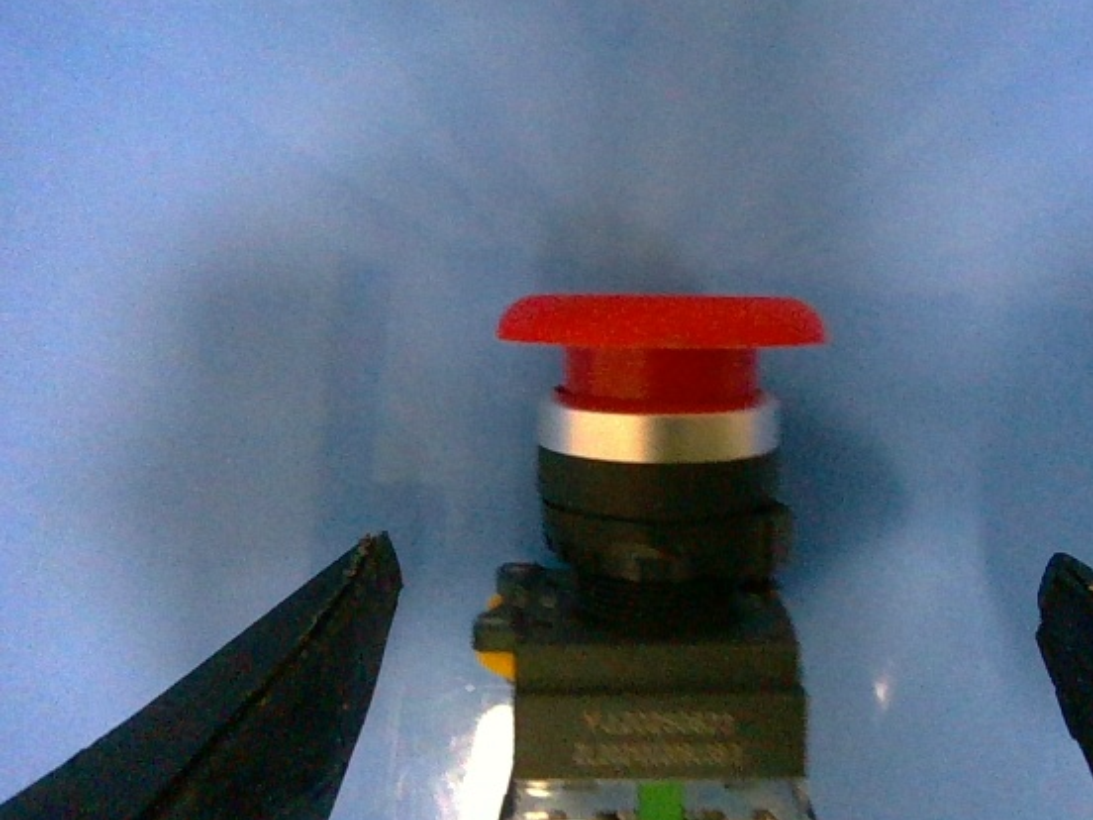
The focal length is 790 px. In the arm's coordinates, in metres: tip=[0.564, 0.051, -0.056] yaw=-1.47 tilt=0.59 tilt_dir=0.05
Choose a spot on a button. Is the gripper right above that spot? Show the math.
Button: at (660, 549)
Going straight down, the gripper lands at: (702, 546)
Offset right in the picture ≈ -0.007 m
Offset up in the picture ≈ 0.001 m
Picture right, in the arm's axes = (cos(yaw), sin(yaw)) = (cos(-1.47), sin(-1.47)) = (0.101, -0.995)
Picture up, in the arm's axes = (-sin(yaw), cos(yaw)) = (0.995, 0.101)
Move = offset right × picture right + offset up × picture up = -0.007 × (0.101, -0.995) + 0.001 × (0.995, 0.101) = (0.000, 0.007) m
Target = tip + move = (0.564, 0.051) + (0.000, 0.007) = (0.564, 0.058) m
Length of the move = √(0.000² + 0.007²) = 0.007 m
Lined up (within 0.02 m)? 0.007 < 0.02, so yes
